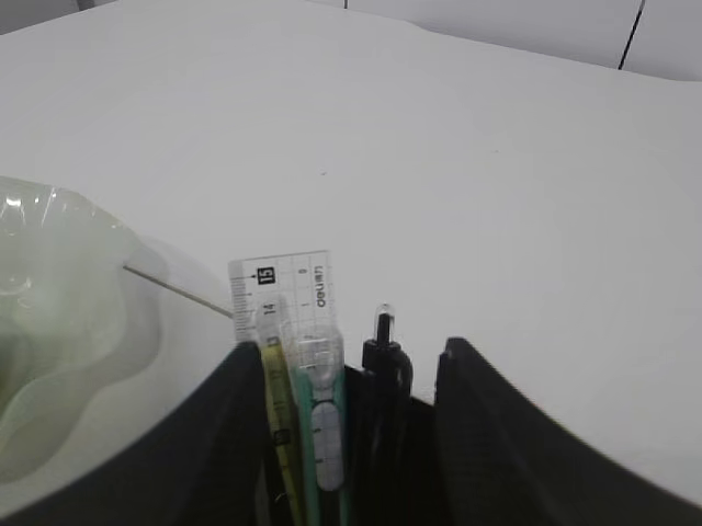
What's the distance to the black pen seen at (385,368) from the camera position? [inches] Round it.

~7 in

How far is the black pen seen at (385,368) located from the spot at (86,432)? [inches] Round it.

~7 in

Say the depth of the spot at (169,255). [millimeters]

~368 mm

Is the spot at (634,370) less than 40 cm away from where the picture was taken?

yes

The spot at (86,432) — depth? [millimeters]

~264 mm

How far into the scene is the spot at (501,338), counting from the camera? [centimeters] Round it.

~32 cm

